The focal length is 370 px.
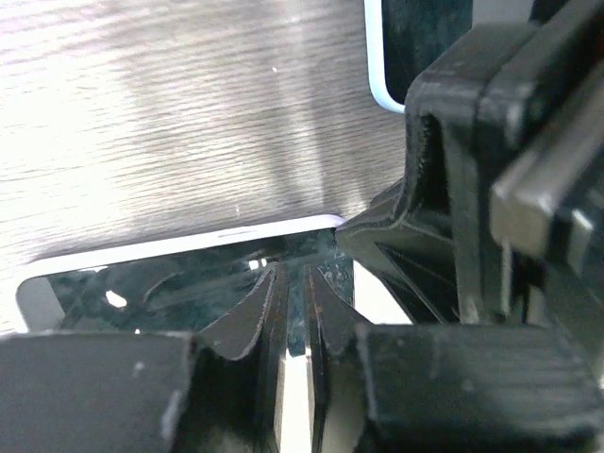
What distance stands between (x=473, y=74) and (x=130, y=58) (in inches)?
5.14

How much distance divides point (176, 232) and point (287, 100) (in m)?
0.075

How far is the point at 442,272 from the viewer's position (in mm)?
114

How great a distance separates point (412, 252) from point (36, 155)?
0.481 feet

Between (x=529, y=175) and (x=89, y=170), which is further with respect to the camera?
(x=89, y=170)

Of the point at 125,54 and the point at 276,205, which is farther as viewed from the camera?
the point at 276,205

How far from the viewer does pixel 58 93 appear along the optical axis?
13.8 centimetres

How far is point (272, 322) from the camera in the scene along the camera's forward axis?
89mm

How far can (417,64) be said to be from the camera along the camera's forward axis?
0.148 meters

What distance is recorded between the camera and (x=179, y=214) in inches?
6.42

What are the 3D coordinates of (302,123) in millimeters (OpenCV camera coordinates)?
(0, -45, 159)

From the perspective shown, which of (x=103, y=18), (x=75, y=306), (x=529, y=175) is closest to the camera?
(x=529, y=175)

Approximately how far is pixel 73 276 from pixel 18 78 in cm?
8.1

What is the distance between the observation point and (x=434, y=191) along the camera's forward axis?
7.5 cm

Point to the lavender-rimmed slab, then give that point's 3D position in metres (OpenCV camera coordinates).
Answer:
[142, 284], at (-0.072, 0.025, 0.166)

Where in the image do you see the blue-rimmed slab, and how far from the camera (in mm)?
[392,39], 143 mm

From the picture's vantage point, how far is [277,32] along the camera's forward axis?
0.473 ft

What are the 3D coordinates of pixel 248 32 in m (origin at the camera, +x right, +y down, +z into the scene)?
(-0.021, -0.076, 0.142)

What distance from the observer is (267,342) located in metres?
0.078
